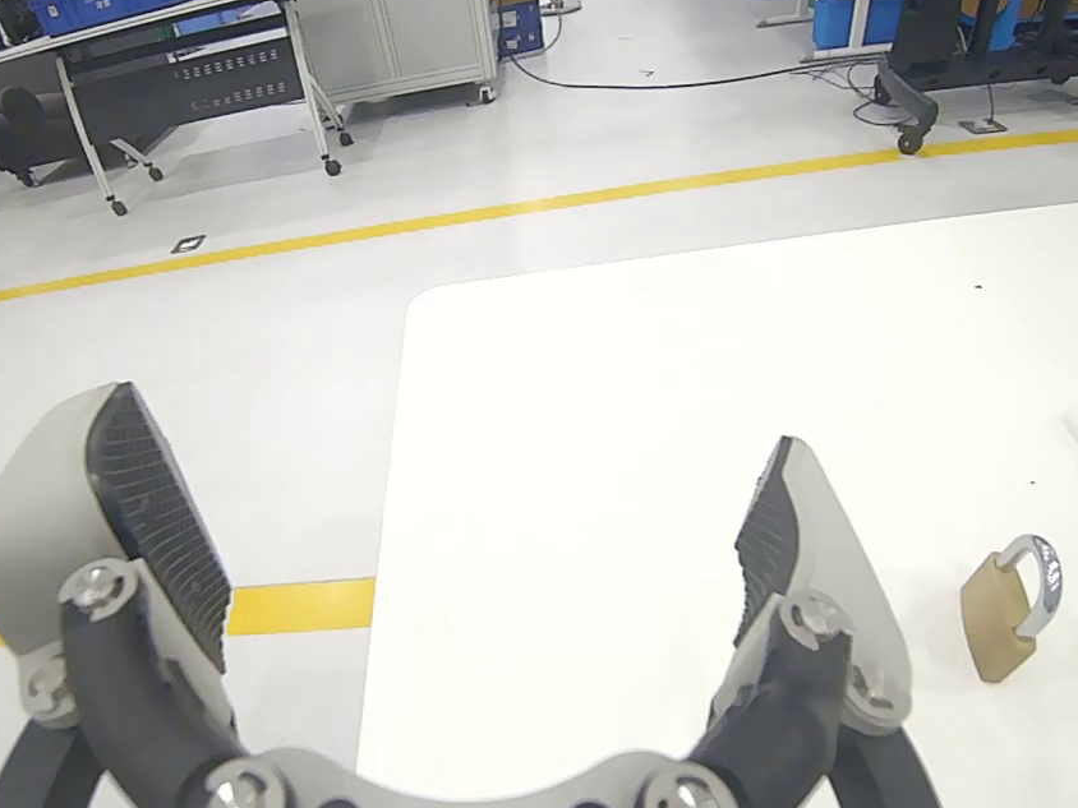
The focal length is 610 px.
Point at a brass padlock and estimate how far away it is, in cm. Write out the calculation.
Pixel: (1003, 622)
Edges: (973, 573), (1039, 633)
Span in pixels = √((1039 − 973)² + (633 − 573)²) = 89 px
Physical span ≈ 3.6 cm
Distance = focal length × physical span / span in pixels = 610 × 3.6 / 89 = 24.7 cm
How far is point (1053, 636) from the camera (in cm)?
25.2
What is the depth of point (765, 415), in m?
0.366
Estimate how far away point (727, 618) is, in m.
0.285
